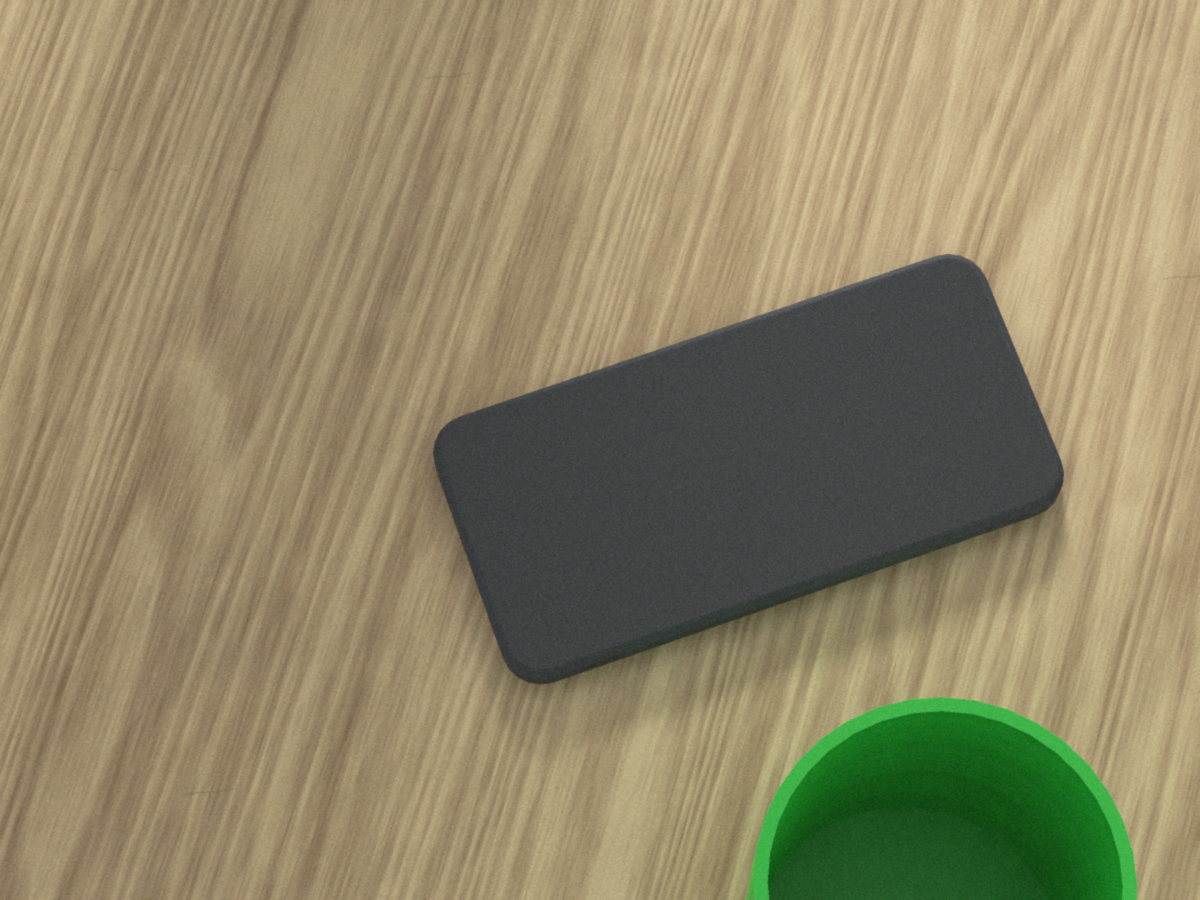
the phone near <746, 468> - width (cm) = 7.0
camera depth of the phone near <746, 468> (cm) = 87.0
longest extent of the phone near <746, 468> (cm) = 14.3
